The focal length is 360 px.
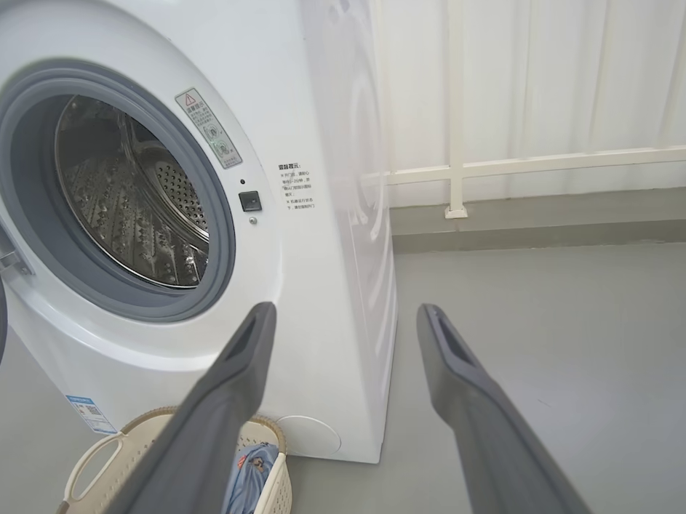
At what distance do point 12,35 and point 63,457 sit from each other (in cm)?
77.8

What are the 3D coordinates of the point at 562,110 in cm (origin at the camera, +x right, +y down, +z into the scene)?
(67.5, -45.2, 114.2)

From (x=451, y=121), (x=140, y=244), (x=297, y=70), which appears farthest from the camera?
(x=451, y=121)

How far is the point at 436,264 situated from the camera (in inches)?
46.93

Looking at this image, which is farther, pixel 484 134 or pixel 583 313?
pixel 484 134

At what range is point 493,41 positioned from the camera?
3.624 ft

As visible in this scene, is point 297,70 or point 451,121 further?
point 451,121

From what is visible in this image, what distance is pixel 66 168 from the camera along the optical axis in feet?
1.874

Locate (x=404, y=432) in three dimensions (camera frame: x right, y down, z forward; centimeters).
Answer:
(11.3, 32.6, 64.8)

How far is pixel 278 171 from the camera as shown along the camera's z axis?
36.4 cm

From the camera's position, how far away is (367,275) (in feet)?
1.665

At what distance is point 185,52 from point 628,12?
1.231 meters

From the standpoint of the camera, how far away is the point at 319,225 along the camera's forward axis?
0.382m

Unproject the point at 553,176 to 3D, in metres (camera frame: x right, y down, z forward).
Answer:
(0.750, -0.289, 1.314)

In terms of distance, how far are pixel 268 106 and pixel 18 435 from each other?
99.4 cm

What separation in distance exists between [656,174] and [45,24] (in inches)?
63.99

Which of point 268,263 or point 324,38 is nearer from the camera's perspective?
point 324,38

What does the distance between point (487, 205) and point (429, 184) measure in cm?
23.9

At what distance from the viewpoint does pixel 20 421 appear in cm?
81.3

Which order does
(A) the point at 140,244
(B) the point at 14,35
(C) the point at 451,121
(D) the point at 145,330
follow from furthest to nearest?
(C) the point at 451,121, (A) the point at 140,244, (D) the point at 145,330, (B) the point at 14,35

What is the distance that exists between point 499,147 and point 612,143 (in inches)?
13.16

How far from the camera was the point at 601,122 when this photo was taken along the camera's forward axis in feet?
3.705

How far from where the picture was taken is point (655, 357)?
0.716 m
